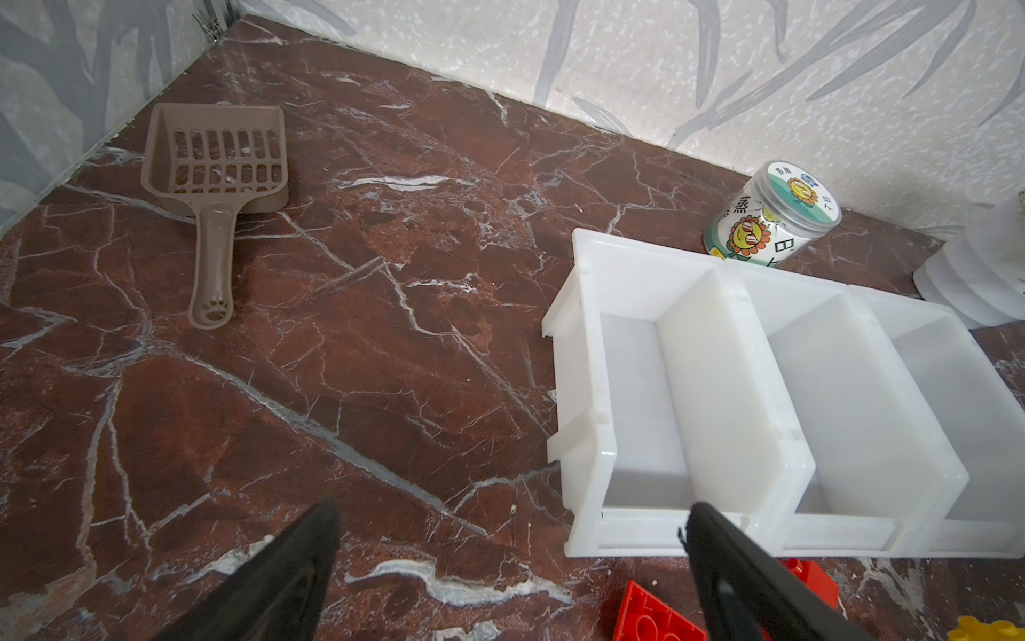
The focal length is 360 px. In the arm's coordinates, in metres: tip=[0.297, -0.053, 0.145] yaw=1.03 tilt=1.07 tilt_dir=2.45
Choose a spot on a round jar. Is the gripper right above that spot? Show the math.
Round jar: pixel (785, 210)
Going straight down, the gripper lands at: (445, 552)
Gap right in the image ≈ 0.275 m
Gap up in the image ≈ 0.246 m
Image right, in the arm's axes = (cos(yaw), sin(yaw)) = (cos(1.03), sin(1.03)) = (0.515, 0.857)
Image up, in the arm's axes = (-sin(yaw), cos(yaw)) = (-0.857, 0.515)
Move = gap right × image right + gap up × image up = 0.275 × (0.515, 0.857) + 0.246 × (-0.857, 0.515) = (-0.069, 0.362) m
Goal = tip + move = (0.297, -0.053) + (-0.069, 0.362) = (0.228, 0.309) m
Distance to move = √((-0.069)² + 0.362²) = 0.369 m
Lined up (within 0.02 m)? 0.369 ≥ 0.02, so no
